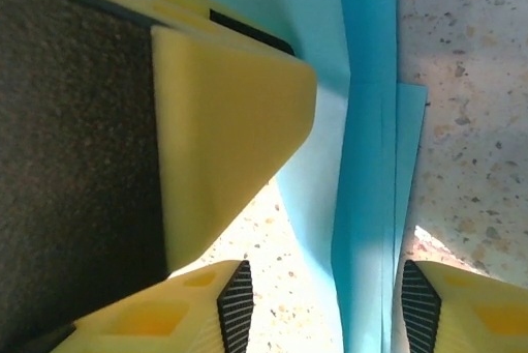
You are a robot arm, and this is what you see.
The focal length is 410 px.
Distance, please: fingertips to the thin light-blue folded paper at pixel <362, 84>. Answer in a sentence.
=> The separation between the fingertips and the thin light-blue folded paper at pixel <362, 84> measures 0.050 meters.
